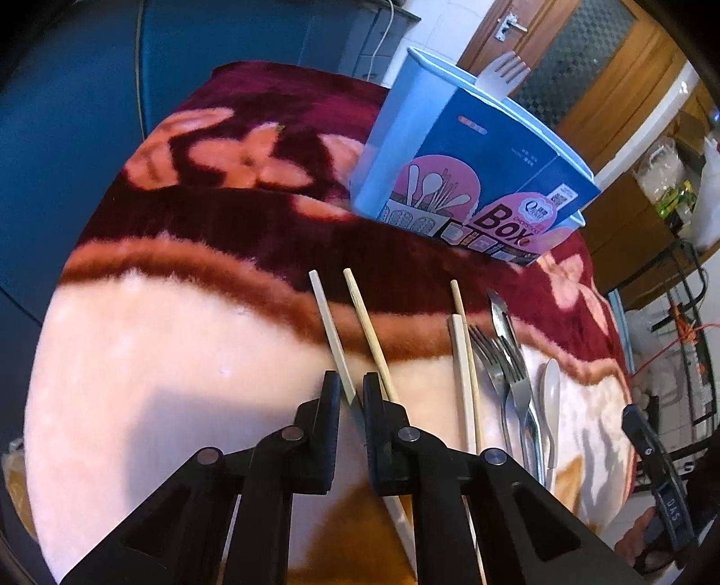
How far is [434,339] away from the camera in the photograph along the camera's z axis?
151mm

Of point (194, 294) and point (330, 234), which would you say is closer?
point (194, 294)

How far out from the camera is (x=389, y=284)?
0.518ft

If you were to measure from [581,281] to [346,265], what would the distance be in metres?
0.36

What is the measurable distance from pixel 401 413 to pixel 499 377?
0.280 ft

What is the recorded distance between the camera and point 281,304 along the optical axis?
0.13m

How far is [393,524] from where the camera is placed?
10.1 centimetres

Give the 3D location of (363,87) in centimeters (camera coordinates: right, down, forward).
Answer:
(1.4, -32.0, 31.1)

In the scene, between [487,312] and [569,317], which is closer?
[487,312]

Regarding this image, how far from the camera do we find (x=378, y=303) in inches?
5.89

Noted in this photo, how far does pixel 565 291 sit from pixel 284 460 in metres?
0.30

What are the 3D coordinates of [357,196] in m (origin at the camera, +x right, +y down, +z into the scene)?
(0.002, -0.078, 0.183)

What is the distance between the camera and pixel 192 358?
0.11 m

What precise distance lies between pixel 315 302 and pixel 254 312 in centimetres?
3.1

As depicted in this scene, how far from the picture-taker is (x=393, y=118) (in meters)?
0.13

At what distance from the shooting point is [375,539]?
9.6 cm

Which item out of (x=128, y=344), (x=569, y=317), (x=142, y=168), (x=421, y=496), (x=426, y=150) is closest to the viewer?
(x=421, y=496)

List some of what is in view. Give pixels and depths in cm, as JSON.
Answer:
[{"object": "pale chopstick", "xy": [331, 329], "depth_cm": 13.2}, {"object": "pale blue utensil box", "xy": [455, 167], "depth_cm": 13.1}, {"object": "white spoon", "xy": [551, 401], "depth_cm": 15.5}, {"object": "knife", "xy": [500, 311], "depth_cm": 18.0}]
